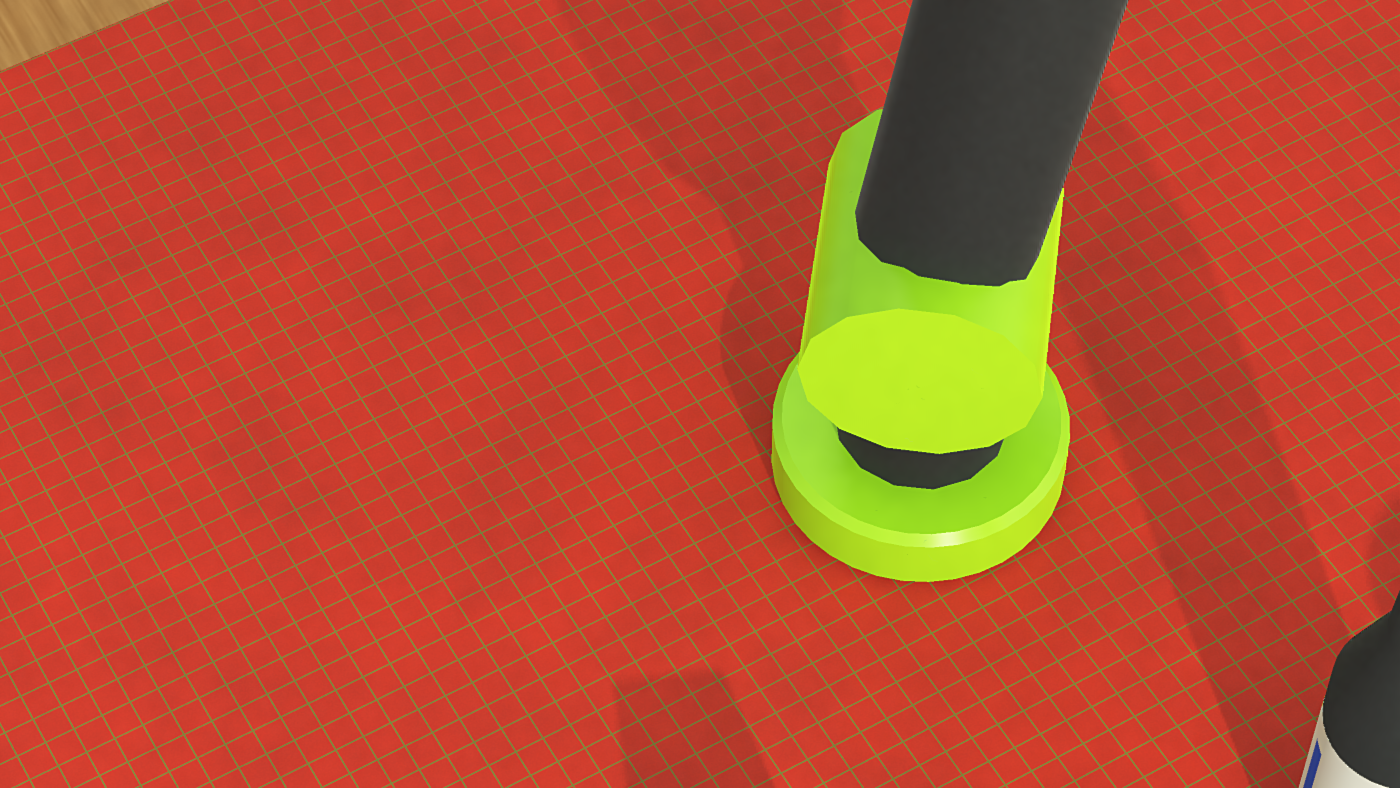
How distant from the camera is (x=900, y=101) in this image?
128.4 cm

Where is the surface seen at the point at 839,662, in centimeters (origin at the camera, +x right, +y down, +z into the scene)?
(5.8, 11.3, 144.7)

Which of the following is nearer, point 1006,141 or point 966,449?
point 1006,141

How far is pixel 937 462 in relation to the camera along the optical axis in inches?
56.62

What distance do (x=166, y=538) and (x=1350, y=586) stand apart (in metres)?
0.507

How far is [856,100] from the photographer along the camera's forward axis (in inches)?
63.89

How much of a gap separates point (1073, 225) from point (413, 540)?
1.115 ft

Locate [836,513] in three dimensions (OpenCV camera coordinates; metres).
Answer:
(0.057, 0.050, 1.449)

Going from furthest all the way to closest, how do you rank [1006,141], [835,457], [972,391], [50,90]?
[50,90], [835,457], [972,391], [1006,141]

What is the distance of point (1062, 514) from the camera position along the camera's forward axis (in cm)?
148.9

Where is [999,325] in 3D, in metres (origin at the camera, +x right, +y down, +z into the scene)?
(0.116, -0.026, 1.334)

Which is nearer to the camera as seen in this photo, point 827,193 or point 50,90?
point 827,193

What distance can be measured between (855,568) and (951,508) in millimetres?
53

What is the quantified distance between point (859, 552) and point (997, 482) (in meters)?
0.065

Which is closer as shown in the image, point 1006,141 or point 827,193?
point 1006,141

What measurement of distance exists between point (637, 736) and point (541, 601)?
0.078 m

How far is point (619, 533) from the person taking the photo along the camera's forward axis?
1.484 meters

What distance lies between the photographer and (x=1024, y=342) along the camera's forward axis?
4.407 ft

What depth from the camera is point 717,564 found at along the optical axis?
58.06 inches

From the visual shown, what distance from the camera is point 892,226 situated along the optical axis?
1.326m

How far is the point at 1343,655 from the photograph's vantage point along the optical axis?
4.199 feet

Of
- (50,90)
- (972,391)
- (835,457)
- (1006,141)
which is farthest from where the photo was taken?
(50,90)

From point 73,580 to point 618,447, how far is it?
0.792 ft
